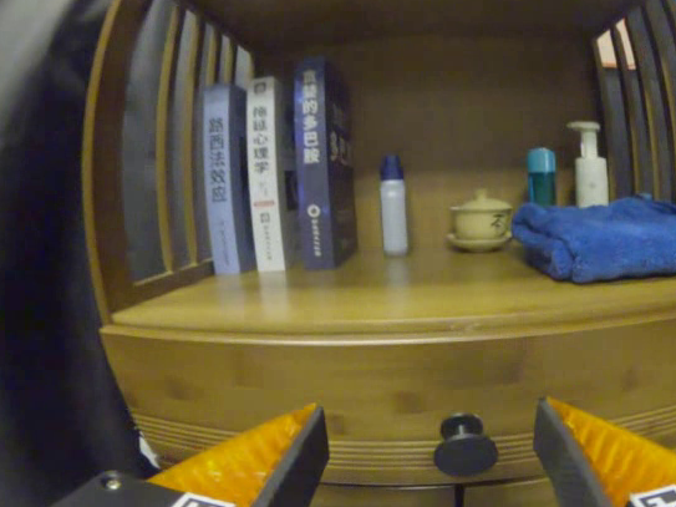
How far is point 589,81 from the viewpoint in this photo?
487 millimetres

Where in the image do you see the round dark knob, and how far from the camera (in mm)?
(467, 445), 197 mm

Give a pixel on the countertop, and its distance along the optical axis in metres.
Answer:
(423, 297), 0.294 metres

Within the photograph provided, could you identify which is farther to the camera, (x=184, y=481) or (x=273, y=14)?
(x=273, y=14)

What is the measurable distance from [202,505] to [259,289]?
0.971 feet

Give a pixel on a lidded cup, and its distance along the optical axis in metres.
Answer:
[479,219], 0.457 metres

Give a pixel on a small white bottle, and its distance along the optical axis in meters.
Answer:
[392,207], 0.491 meters

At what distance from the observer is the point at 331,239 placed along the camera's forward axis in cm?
44.4

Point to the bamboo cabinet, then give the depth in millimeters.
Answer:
[224, 378], 254 millimeters

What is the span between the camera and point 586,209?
0.372 meters

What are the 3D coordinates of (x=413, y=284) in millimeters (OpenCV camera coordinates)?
(64, 30, 341)

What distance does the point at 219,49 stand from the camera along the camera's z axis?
0.446 meters

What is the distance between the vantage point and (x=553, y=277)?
29.9 centimetres

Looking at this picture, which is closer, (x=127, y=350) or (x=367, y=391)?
(x=367, y=391)

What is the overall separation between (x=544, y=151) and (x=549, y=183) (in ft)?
0.156

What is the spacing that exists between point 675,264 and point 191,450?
0.425 metres

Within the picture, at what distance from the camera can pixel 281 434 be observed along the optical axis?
0.127 metres

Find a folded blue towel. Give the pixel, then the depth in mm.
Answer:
(621, 237), 260 mm

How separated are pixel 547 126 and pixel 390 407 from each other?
20.17 inches

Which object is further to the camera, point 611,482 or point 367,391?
point 367,391

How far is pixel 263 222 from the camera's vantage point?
1.486ft

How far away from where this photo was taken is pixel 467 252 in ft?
1.581

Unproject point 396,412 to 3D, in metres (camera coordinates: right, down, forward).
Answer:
(0.032, 0.114, 0.235)
